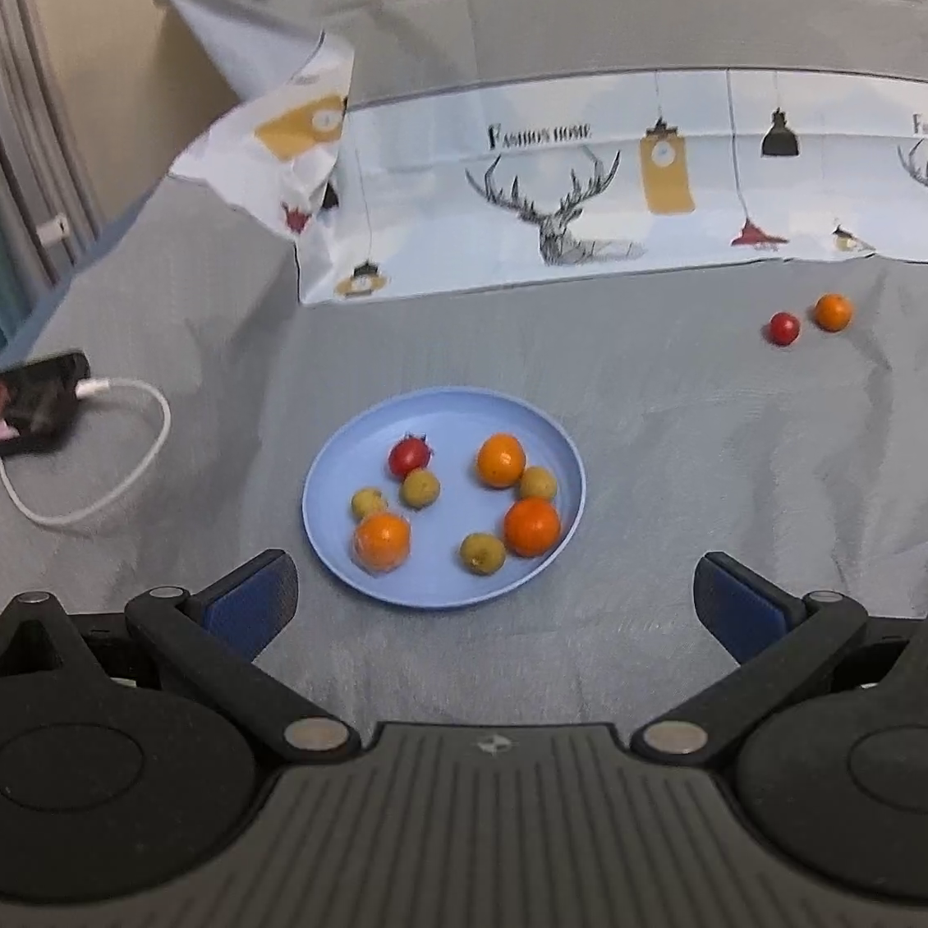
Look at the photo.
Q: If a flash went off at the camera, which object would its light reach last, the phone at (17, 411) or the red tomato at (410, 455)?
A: the red tomato
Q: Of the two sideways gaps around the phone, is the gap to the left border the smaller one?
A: yes
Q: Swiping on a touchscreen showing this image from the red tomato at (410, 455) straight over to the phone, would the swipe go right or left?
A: left
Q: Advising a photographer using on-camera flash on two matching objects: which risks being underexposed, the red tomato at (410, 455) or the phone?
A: the red tomato
